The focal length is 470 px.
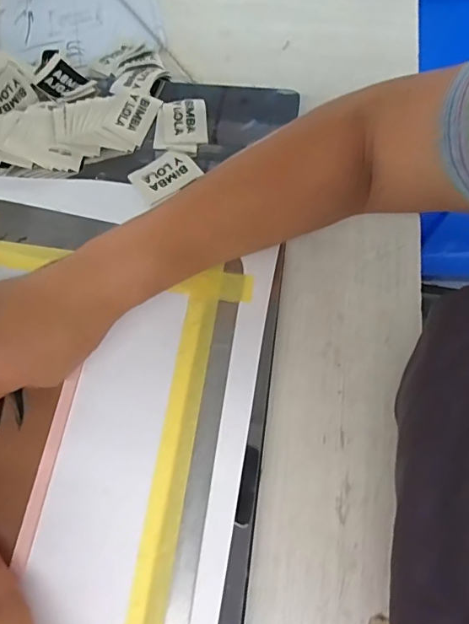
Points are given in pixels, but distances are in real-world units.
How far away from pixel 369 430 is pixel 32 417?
0.807 ft

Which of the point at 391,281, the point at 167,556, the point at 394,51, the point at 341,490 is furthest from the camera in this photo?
the point at 394,51

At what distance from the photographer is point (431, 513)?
0.241m

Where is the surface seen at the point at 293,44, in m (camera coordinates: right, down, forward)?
(0.062, -0.285, 0.500)

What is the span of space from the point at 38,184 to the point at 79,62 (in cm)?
17.6

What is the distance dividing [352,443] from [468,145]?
0.210m

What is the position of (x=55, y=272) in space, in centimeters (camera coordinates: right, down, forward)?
(-12.1, -2.7, 31.0)

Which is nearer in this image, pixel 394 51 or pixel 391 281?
pixel 391 281

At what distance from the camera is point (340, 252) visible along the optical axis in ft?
1.340

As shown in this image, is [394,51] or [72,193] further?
[394,51]

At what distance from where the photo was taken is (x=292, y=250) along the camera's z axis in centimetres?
39.7

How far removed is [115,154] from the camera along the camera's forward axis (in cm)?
43.1

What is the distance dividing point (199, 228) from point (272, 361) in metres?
0.120

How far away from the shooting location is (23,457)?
333 millimetres

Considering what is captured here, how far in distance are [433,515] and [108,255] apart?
24.0cm

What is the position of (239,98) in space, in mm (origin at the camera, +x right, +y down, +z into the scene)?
(4, -209, 459)

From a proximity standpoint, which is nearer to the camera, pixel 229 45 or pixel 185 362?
pixel 185 362

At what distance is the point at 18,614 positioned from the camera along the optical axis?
0.276m

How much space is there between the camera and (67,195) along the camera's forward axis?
414 millimetres

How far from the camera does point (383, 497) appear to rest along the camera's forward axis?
1.110ft

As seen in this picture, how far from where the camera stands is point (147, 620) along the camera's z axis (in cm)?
29.5

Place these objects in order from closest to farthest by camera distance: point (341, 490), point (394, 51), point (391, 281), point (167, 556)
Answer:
point (167, 556)
point (341, 490)
point (391, 281)
point (394, 51)

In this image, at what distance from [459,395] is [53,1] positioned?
60.4cm
